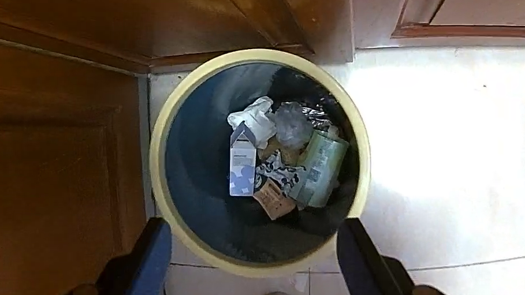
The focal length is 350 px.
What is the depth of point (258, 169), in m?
0.52
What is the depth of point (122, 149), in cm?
55.9
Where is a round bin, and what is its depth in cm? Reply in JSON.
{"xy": [228, 231], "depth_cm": 45.0}
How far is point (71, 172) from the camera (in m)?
0.44
